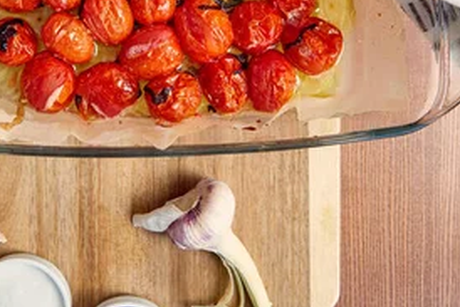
Determine whether the roasted tomato @ 106,91 is narrower than 0.015 metres. Return JSON. -> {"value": false}
Calculate the distance from the roasted tomato @ 106,91 to the glass baking dish @ 277,135. [m] Return JSON. -> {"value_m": 0.099}
